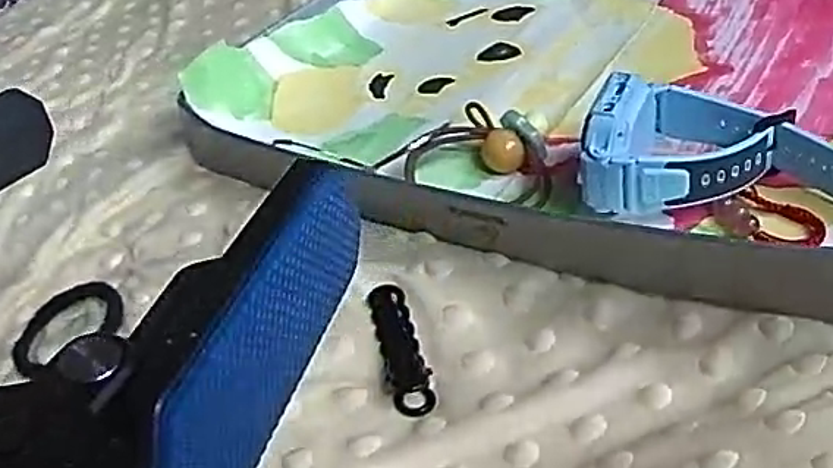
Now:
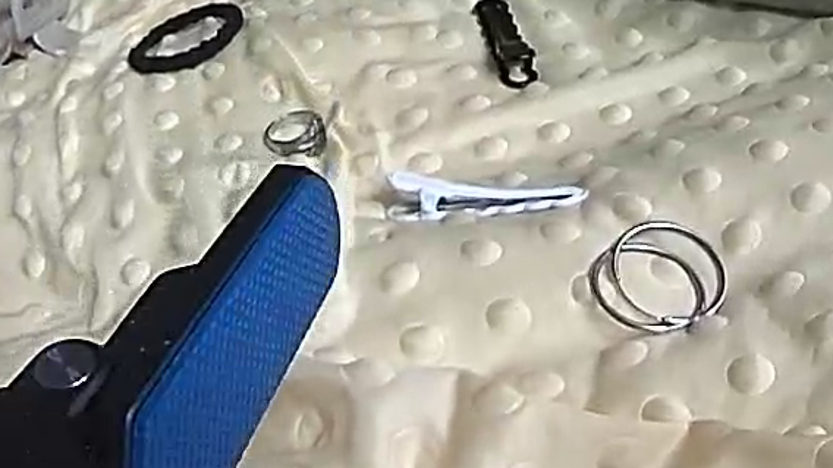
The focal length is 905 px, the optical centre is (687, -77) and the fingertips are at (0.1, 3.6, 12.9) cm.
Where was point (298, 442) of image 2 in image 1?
out of view
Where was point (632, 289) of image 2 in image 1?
out of view
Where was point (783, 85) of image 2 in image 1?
[711, 422]
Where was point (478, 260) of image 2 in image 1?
out of view
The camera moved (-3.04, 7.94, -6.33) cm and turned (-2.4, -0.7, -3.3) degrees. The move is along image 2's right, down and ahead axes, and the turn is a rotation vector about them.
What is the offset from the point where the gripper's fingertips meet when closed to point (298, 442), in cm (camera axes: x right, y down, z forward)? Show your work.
In image 1: out of view, so can't triangulate
Depth by eye ≈ 15.8 cm
Right of the camera ≈ -8.4 cm
Down from the camera ≈ 11.2 cm
Offset = (right, down, depth) − fingertips = (-8.4, 11.2, 15.8) − (0.1, 3.6, 12.9) = (-8.5, 7.6, 2.9) cm
Between the fingers? no
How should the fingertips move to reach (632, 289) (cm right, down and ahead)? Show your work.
In image 1: out of view, so can't triangulate
Depth by eye ≈ 21.0 cm
Right of the camera ≈ -1.4 cm
Down from the camera ≈ 9.0 cm
Offset = (right, down, depth) − fingertips = (-1.4, 9.0, 21.0) − (0.1, 3.6, 12.9) = (-1.5, 5.4, 8.1) cm
Between the fingers? no
